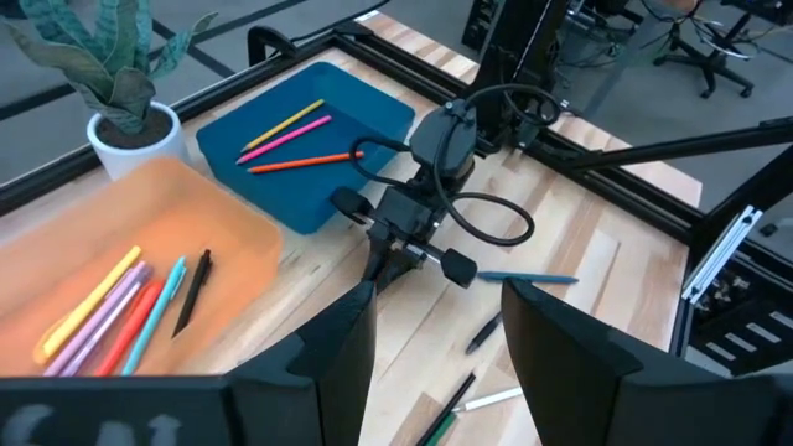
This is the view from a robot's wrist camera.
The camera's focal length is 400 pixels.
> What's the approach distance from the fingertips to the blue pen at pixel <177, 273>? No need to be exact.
0.30 m.
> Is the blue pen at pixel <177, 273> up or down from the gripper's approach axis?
Down.
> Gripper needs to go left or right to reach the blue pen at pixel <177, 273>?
Left.
